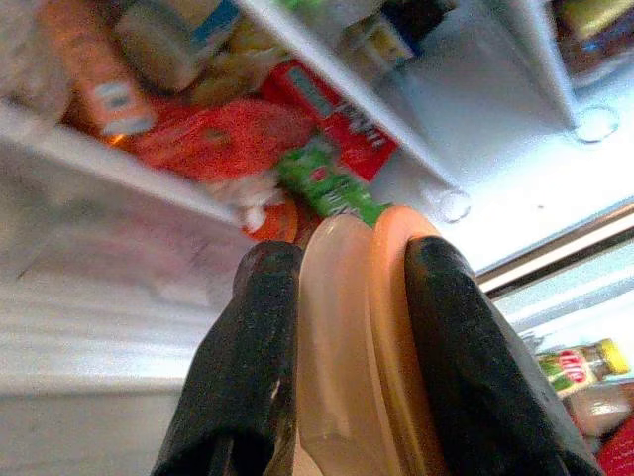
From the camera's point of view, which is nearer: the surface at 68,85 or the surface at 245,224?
The surface at 68,85.

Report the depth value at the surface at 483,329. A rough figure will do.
About 6 cm.

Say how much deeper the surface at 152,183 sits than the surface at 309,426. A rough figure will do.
About 35 cm.

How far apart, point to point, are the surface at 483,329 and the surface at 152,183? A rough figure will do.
About 41 cm.

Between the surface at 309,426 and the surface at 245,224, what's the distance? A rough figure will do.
About 43 cm.

